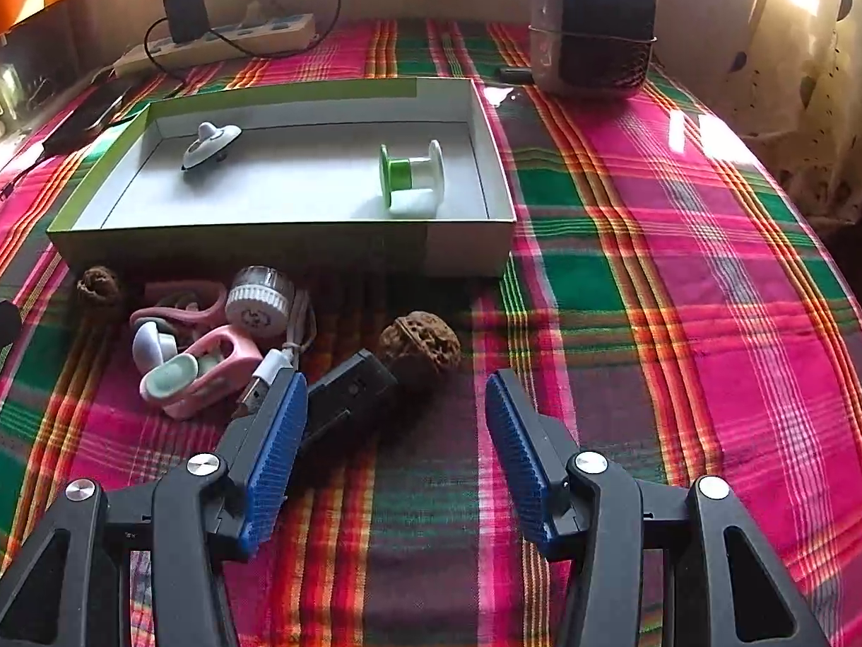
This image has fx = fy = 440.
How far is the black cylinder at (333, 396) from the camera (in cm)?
14.7
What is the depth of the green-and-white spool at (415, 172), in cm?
22.0
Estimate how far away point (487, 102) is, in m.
0.324
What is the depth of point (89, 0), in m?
0.440
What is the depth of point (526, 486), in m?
0.078
